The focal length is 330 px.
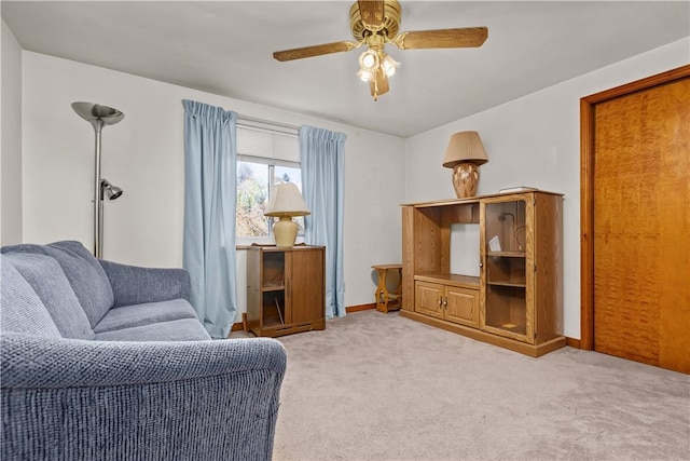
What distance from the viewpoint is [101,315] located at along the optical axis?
5.99 ft

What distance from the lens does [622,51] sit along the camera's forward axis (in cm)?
248

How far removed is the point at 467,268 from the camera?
3787 millimetres

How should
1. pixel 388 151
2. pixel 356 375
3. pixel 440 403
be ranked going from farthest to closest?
pixel 388 151 > pixel 356 375 > pixel 440 403

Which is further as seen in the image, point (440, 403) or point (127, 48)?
point (127, 48)

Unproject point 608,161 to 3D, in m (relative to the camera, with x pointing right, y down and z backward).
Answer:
(2.15, -0.56, -2.72)

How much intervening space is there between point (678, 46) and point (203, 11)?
322 centimetres

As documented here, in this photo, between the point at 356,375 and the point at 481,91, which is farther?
the point at 481,91

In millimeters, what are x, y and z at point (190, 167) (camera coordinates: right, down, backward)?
(-1413, -571, -3035)

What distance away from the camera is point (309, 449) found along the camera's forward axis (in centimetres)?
147

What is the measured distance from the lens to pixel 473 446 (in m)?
1.48

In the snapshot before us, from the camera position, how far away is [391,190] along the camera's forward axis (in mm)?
4543

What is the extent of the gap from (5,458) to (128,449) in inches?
7.0

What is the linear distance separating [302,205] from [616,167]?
8.73ft

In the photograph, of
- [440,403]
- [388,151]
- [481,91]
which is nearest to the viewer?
[440,403]

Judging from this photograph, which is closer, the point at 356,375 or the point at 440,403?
the point at 440,403

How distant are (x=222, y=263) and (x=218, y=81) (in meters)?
1.67

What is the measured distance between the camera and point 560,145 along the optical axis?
297cm

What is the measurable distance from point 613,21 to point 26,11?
3.66 metres

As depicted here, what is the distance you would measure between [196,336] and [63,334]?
516mm

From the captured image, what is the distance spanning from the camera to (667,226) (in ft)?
7.86

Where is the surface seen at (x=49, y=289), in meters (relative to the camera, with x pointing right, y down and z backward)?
(-1.05, 0.21, -1.17)

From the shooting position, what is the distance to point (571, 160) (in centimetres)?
289
